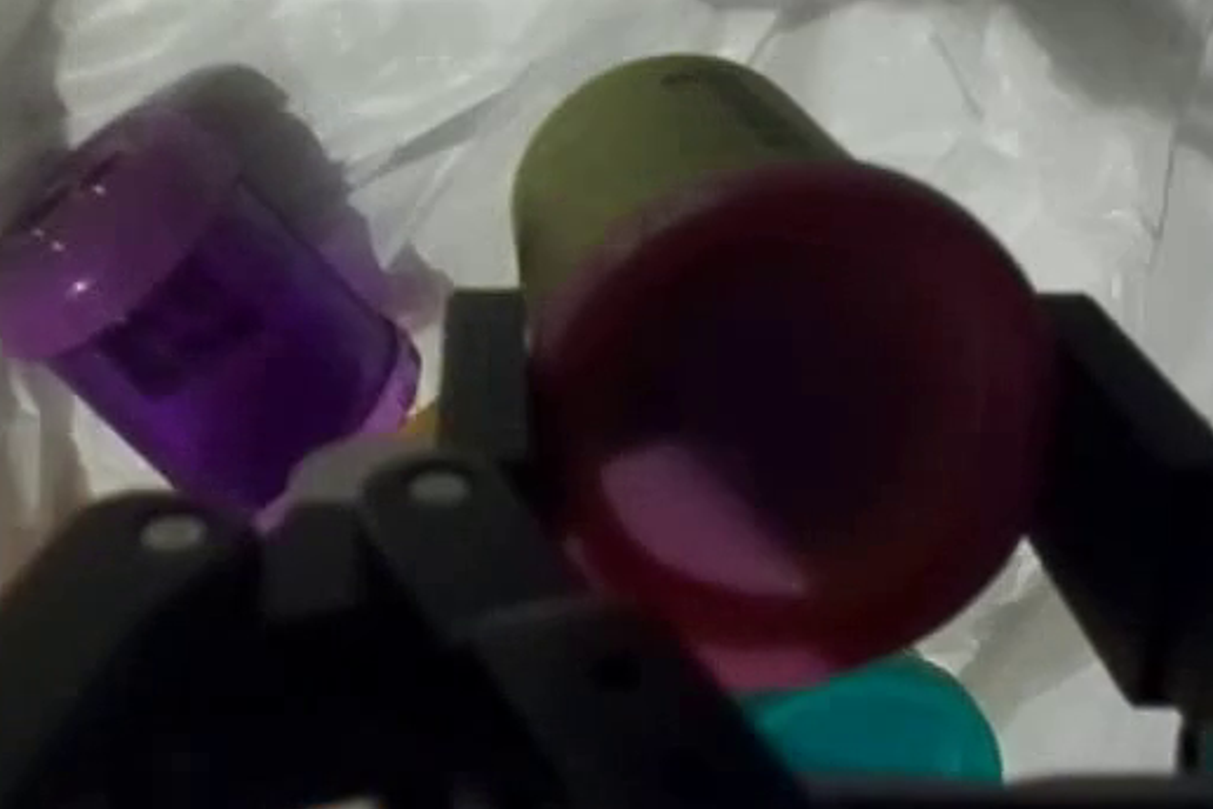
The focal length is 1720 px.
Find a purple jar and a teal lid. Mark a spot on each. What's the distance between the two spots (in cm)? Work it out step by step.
Purple jar: pixel (156, 288), depth ≈ 25.1 cm
Teal lid: pixel (887, 718), depth ≈ 27.6 cm
Offset across the image ≈ 13.3 cm
Depth offset = 27.6 - 25.1 = 2.5 cm
Straight-line distance = √(offset across the image² + depth offset²) = √(13.3² + 2.5²) = 13.5 cm
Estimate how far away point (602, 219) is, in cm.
16.1
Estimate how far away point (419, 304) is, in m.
0.293
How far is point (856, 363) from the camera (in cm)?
15.5
